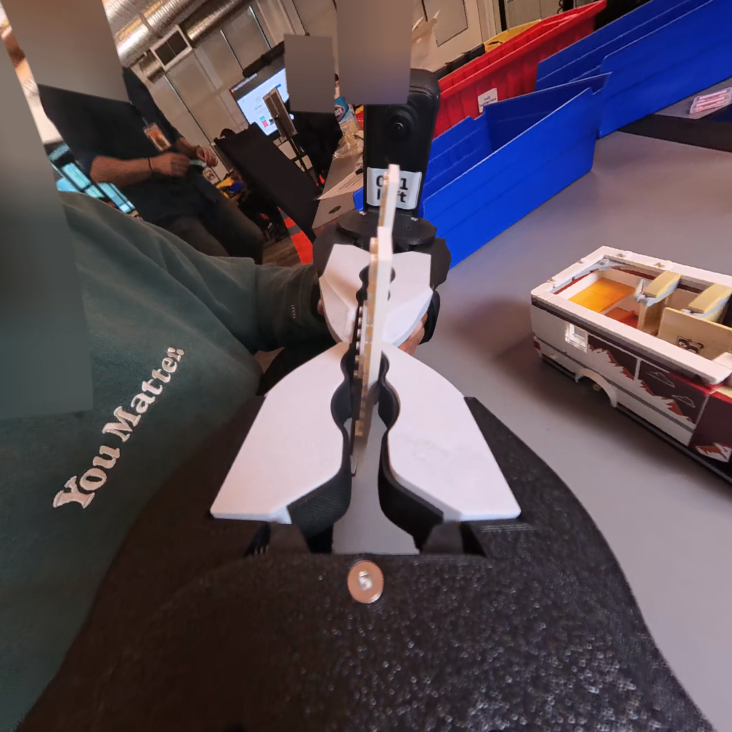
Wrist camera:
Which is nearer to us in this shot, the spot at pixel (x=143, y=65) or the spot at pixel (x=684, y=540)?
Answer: The spot at pixel (x=684, y=540)
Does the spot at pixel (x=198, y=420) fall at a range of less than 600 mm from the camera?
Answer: Yes
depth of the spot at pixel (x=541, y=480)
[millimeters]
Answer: 70 mm
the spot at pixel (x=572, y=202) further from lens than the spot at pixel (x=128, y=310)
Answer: Yes
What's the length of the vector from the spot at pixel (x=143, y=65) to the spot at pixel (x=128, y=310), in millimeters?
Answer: 7007 mm
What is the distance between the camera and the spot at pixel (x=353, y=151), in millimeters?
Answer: 1199 mm
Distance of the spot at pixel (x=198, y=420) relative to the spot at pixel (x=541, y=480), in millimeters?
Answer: 257 mm
